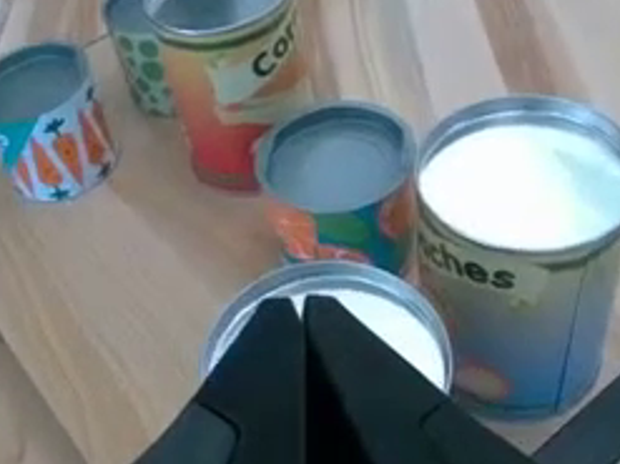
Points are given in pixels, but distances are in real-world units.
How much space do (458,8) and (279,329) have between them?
0.51 metres

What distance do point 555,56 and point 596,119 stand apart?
260 mm

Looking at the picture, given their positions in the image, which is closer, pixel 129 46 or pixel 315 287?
pixel 315 287

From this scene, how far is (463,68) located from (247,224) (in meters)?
0.20

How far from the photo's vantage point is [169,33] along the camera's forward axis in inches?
13.35

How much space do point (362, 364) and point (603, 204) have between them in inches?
7.30

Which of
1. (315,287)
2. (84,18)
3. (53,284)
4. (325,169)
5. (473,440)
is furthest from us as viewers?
(84,18)

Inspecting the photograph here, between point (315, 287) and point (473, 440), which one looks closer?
point (473, 440)

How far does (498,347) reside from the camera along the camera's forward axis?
0.916 ft

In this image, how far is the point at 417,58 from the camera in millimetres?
530

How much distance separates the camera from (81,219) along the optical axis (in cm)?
40.8

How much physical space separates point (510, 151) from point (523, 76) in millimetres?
254

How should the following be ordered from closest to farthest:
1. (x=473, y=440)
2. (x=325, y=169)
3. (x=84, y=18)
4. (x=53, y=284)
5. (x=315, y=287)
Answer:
1. (x=473, y=440)
2. (x=315, y=287)
3. (x=325, y=169)
4. (x=53, y=284)
5. (x=84, y=18)

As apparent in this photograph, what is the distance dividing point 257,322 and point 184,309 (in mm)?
274

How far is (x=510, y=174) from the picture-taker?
264mm

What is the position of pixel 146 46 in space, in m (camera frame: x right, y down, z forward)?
(-0.086, -0.098, 0.420)

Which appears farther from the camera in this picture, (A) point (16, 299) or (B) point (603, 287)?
(A) point (16, 299)

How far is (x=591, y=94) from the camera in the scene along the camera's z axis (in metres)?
0.49

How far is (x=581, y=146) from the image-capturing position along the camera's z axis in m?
0.27

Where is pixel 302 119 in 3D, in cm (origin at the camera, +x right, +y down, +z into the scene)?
(-0.4, -4.9, 35.2)

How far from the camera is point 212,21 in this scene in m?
0.35

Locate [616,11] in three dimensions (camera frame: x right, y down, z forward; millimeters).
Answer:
(191, -140, 537)

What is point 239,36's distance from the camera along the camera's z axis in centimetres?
33.6
